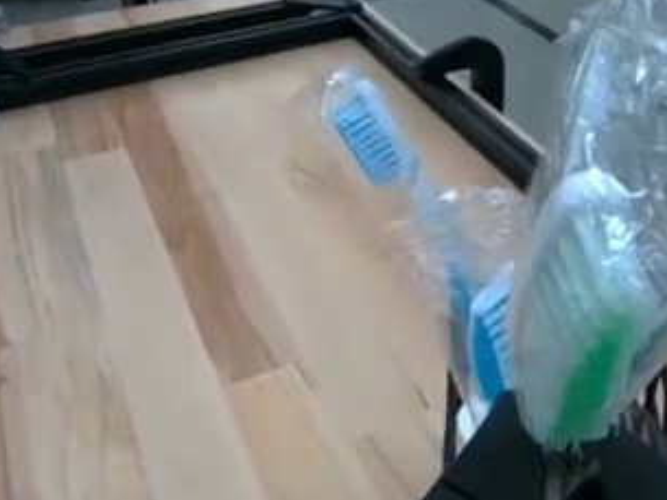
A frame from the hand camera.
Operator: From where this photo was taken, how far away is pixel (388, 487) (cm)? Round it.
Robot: 31 cm from the camera.
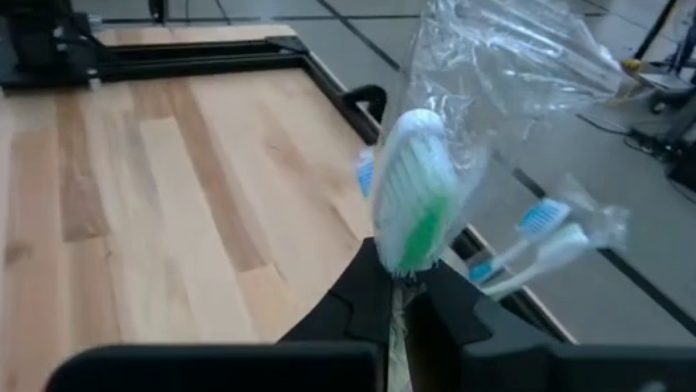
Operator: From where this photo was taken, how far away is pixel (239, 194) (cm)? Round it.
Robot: 48 cm from the camera.
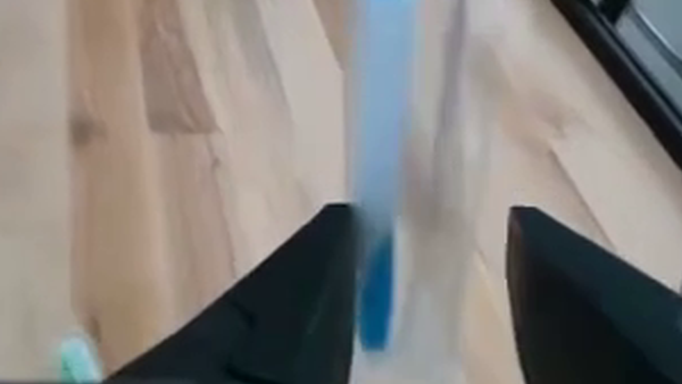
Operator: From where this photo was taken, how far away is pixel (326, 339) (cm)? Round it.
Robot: 8 cm from the camera.
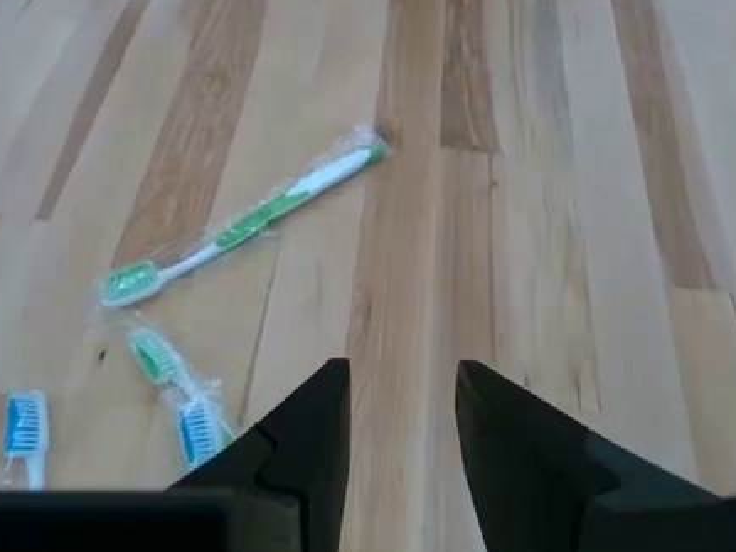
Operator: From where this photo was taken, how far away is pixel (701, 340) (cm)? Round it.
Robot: 30 cm from the camera.
